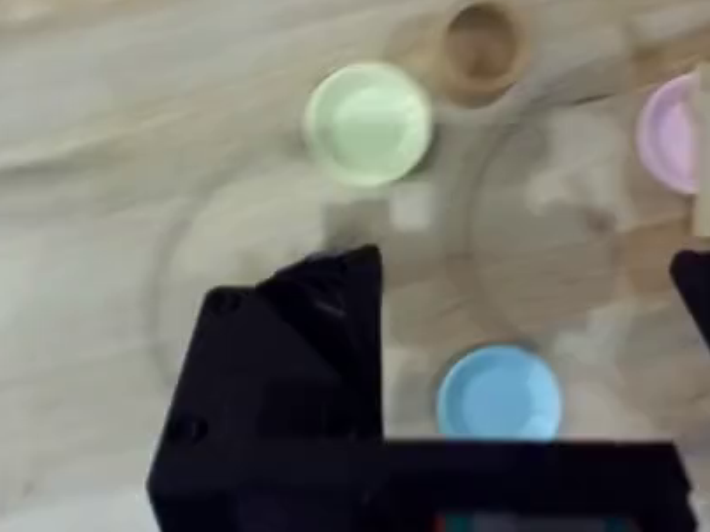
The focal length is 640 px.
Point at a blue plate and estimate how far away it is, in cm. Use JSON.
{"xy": [495, 391], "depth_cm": 42.2}
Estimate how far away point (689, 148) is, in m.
0.42
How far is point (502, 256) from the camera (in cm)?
42.6
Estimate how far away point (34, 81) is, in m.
0.42
